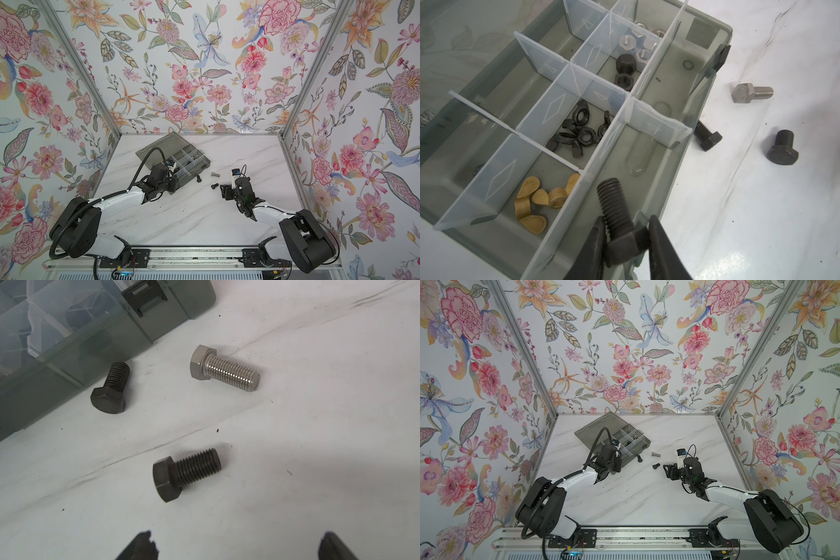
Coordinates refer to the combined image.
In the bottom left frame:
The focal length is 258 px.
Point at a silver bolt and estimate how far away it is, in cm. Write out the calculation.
Location: (224, 369)
Opposite edges: (190, 358), (259, 383)
Span in pixels = √((259 - 190)² + (383 - 358)²) = 73 px
Physical span ≈ 5.2 cm
Distance = focal length · physical span / span in pixels = 258 · 5.2 / 73 = 18.4 cm
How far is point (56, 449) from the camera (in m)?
0.224
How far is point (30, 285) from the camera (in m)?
0.240
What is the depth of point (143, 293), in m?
0.194
